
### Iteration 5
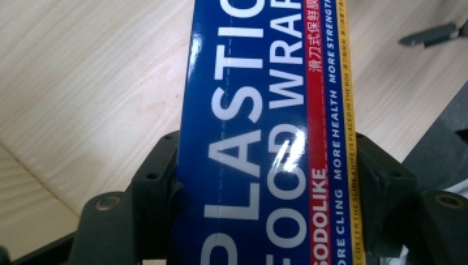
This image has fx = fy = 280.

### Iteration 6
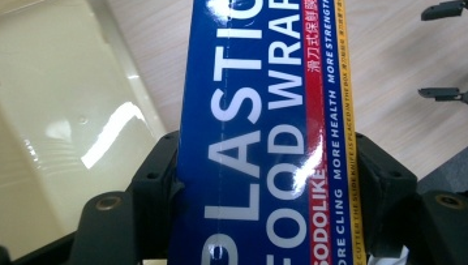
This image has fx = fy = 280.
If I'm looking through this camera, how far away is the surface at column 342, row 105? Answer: Roughly 9.1 cm from the viewpoint.
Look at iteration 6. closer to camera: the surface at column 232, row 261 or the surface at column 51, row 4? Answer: The surface at column 232, row 261, by the look of it.
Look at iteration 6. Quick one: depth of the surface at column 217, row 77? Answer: Estimated at 9.2 cm.
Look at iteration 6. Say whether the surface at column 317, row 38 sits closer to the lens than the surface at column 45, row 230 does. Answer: Yes.
